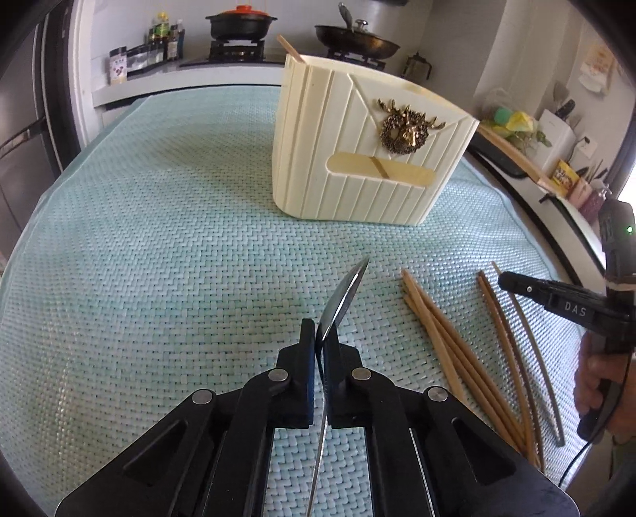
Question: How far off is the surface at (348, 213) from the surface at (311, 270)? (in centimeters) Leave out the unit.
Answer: 6.4

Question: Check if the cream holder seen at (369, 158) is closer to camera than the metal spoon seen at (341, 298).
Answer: No.

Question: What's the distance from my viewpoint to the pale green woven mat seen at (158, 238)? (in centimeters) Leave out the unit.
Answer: 16.7

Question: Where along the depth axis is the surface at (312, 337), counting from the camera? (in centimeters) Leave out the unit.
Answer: 10.1

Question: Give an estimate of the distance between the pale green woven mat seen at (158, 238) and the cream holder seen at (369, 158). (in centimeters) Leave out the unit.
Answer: 17.4

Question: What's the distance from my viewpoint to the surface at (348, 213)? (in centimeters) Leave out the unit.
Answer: 20.7

